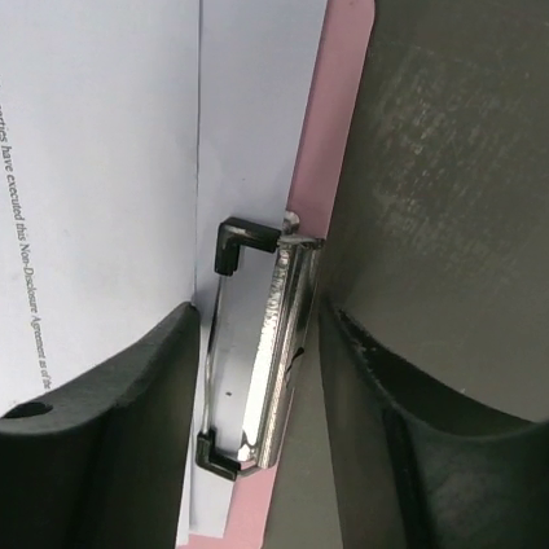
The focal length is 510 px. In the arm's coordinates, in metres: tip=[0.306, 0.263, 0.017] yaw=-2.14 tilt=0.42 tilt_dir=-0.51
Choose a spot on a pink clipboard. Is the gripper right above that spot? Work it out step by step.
Pink clipboard: pixel (351, 5)
Where the gripper would land: (259, 311)
Error right in the image ≈ 0.020 m
Error up in the image ≈ 0.082 m
Image right, in the arm's axes = (cos(yaw), sin(yaw)) = (cos(-2.14), sin(-2.14)) = (-0.539, -0.842)
Image up, in the arm's axes = (-sin(yaw), cos(yaw)) = (0.842, -0.539)
Move = error right × image right + error up × image up = 0.020 × (-0.539, -0.842) + 0.082 × (0.842, -0.539) = (0.058, -0.061) m
New position = tip + move = (0.306, 0.263) + (0.058, -0.061) = (0.364, 0.202) m
Length of the move = √(0.058² + (-0.061)²) = 0.084 m
Lined up (within 0.02 m)? 0.084 ≥ 0.02, so no
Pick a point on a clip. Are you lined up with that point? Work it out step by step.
Clip: pixel (295, 251)
Where the gripper would land: (259, 311)
Error right in the image ≈ 0.010 m
Error up in the image ≈ 0.021 m
Image right, in the arm's axes = (cos(yaw), sin(yaw)) = (cos(-2.14), sin(-2.14)) = (-0.539, -0.842)
Image up, in the arm's axes = (-sin(yaw), cos(yaw)) = (0.842, -0.539)
Move = error right × image right + error up × image up = 0.010 × (-0.539, -0.842) + 0.021 × (0.842, -0.539) = (0.012, -0.020) m
New position = tip + move = (0.306, 0.263) + (0.012, -0.020) = (0.318, 0.243) m
Length of the move = √(0.012² + (-0.020)²) = 0.023 m
Lined up (within 0.02 m)? 0.023 ≥ 0.02, so no
